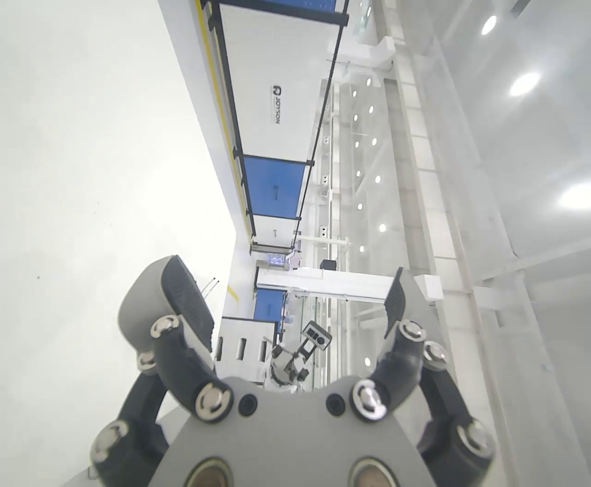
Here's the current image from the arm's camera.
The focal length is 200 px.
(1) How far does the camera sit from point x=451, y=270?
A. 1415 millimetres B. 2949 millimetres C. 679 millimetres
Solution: B
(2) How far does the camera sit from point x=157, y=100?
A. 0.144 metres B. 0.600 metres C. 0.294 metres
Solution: C
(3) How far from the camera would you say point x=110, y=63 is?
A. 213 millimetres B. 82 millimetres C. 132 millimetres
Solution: A
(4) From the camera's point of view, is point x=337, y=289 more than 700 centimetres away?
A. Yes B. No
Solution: B
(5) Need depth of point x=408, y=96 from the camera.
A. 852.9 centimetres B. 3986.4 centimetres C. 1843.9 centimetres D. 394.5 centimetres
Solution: D
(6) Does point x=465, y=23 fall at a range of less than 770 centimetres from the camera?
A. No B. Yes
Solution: B
